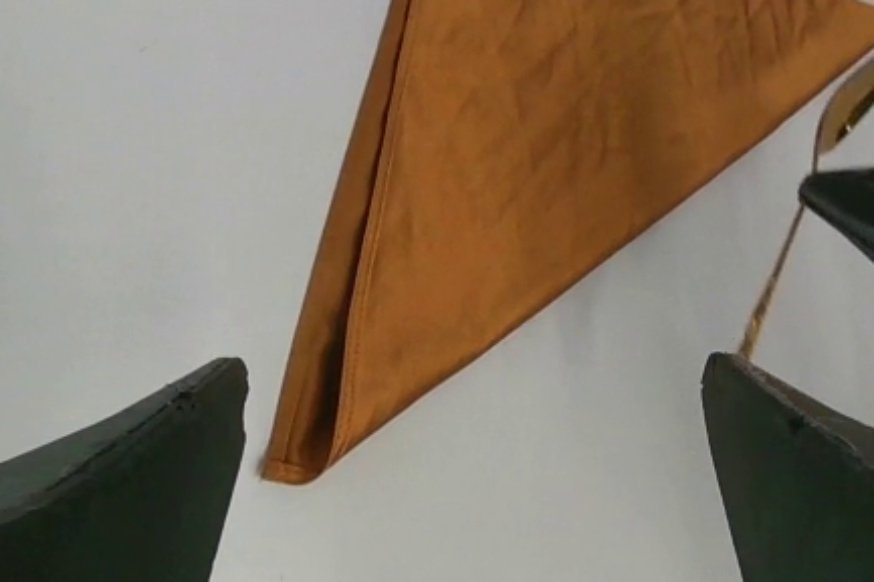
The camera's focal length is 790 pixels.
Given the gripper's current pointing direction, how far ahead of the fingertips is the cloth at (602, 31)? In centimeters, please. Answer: Around 34.8 centimeters forward.
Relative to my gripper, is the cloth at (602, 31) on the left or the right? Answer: Right, I think.
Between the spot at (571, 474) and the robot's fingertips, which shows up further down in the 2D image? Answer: In the 2D image, the spot at (571, 474) appears further down.
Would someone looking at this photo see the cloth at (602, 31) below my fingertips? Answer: No.
